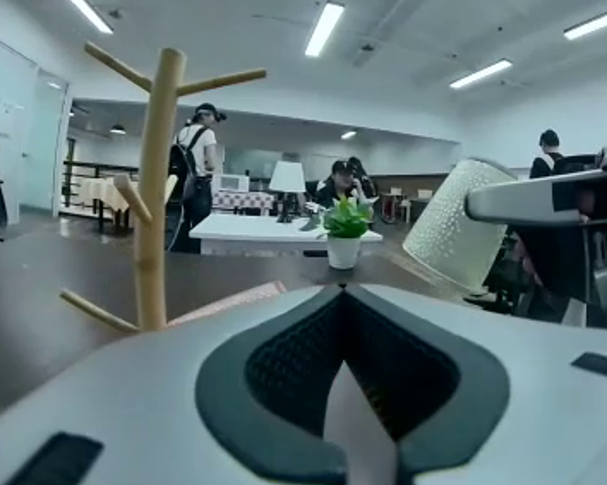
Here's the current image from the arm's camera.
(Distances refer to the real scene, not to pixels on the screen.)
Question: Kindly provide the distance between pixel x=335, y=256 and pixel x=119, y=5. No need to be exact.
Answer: Around 5.0 metres

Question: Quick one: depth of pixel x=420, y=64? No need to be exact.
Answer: Around 3.7 metres

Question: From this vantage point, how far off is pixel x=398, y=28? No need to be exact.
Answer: Around 2.7 metres

